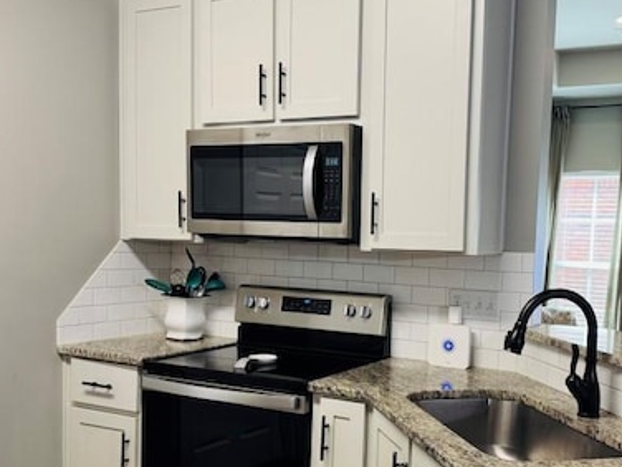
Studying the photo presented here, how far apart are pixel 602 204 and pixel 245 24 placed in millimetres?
4819

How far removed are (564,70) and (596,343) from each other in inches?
195

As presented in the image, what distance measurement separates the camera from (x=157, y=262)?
3428 millimetres

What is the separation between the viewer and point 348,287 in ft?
9.80

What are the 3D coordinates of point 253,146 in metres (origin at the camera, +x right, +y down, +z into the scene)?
(-0.22, -0.34, 2.80)

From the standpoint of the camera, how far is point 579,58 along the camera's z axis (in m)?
6.18

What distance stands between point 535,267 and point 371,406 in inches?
35.9

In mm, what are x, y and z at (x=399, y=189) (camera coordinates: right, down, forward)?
(327, -159, 2538)

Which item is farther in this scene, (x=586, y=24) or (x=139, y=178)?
(x=586, y=24)

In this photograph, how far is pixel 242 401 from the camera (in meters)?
2.43

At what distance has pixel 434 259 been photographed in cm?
279

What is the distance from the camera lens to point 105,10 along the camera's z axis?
3.17 meters

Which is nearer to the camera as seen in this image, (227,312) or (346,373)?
(346,373)

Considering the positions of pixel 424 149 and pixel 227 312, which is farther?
pixel 227 312

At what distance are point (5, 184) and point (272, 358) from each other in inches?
47.5

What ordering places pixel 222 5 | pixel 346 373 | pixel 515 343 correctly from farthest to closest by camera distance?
pixel 222 5 → pixel 346 373 → pixel 515 343

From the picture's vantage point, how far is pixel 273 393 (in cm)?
238

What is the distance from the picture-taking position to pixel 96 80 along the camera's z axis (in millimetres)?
3139

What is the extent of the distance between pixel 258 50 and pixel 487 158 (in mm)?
1009

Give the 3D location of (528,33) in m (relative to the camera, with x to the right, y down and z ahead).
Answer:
(0.83, -0.75, 2.62)

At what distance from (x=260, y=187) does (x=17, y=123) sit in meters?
0.95

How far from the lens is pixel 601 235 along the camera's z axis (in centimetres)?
650

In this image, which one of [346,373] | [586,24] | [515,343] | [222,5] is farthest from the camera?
[586,24]
